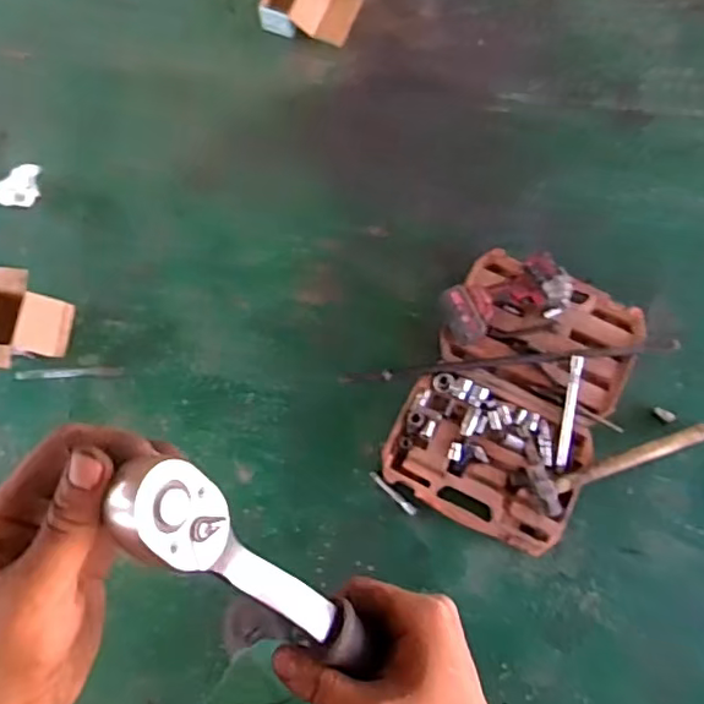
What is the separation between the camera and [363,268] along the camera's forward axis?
1.543 metres

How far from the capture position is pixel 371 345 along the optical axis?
1.508 meters

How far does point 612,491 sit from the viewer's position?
1.418 m

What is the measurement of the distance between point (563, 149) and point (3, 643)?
1615 mm

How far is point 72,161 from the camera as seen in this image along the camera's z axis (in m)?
1.696

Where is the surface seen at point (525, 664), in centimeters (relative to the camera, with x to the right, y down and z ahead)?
(34.4, 61.9, 134.8)

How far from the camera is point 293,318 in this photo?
1553mm

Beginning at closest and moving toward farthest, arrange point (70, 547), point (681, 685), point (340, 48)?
point (70, 547), point (681, 685), point (340, 48)

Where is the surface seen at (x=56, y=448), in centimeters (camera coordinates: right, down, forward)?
(-12.9, 4.2, 29.7)

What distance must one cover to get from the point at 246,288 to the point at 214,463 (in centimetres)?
40.6

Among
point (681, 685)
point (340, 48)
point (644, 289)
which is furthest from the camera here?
point (340, 48)

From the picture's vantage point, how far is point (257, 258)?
1.590 metres

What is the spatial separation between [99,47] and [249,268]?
0.788 m

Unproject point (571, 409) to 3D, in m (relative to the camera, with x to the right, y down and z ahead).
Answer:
(0.452, 0.119, 1.402)

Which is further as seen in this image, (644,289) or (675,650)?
(644,289)

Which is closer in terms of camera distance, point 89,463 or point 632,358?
point 89,463

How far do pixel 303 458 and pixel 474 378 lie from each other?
409 millimetres

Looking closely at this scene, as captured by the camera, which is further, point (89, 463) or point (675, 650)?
point (675, 650)

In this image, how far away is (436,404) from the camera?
1449mm

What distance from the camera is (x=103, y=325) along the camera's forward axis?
1.561 m

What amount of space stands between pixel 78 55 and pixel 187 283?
752 millimetres

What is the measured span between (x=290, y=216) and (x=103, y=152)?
51.8cm

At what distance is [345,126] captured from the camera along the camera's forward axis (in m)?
1.568
